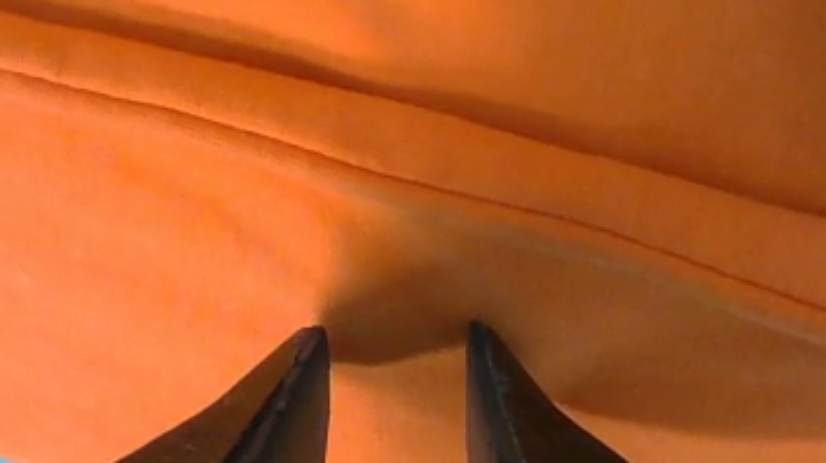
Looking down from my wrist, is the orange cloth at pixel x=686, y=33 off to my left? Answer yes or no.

No

